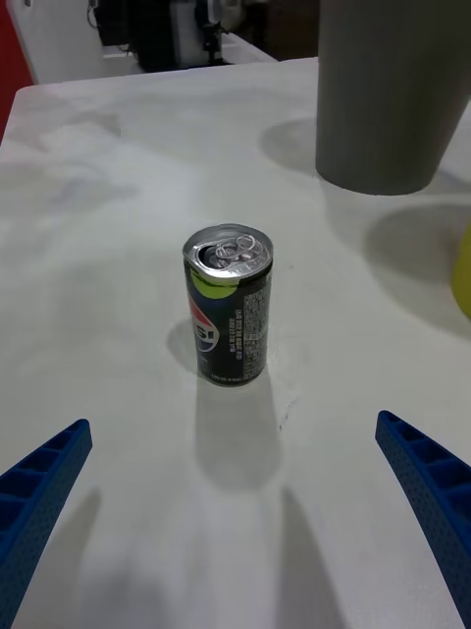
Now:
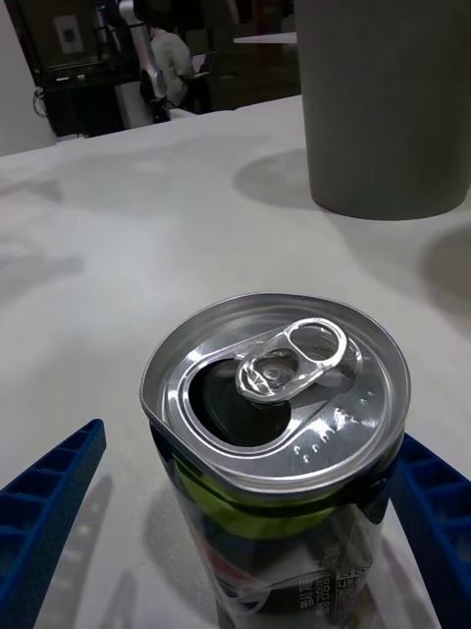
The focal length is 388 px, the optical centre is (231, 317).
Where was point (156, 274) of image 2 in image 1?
[188, 208]
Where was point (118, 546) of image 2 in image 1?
[151, 344]
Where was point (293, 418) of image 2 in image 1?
[231, 264]
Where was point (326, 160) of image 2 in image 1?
[327, 140]
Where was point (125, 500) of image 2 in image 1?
[156, 326]
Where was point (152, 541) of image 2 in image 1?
[168, 344]
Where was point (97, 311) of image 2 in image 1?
[146, 226]
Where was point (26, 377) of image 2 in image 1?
[100, 260]
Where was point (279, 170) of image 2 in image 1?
[298, 136]
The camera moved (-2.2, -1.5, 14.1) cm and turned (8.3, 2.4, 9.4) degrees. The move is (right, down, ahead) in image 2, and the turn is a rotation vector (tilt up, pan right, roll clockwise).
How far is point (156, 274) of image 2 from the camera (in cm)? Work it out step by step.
Same point in image 1: (188, 208)
Lens distortion: small
Without the rotation = (188, 208) rotated by (-8.3, -2.4, -9.4) degrees = (161, 275)
Parallax in x = 161 - 156 = 5 px, too small to triangulate
Estimated depth ≈ 31.5 cm
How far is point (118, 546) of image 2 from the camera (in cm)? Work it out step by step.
Same point in image 1: (151, 344)
Lens distortion: small
Without the rotation = (151, 344) rotated by (-8.3, -2.4, -9.4) degrees = (142, 416)
Parallax in y = 416 - 546 = -130 px
Pixels from centre = 416 - 317 = 99 px
Depth = (focal length · move down - pixels from centre · move ahead) / parallax = (388 · (-1.5) - 99 · 14.1) / (-130) = (-582 - 1395.9) / (-130) = -1977.9 / (-130) = 15.2 cm
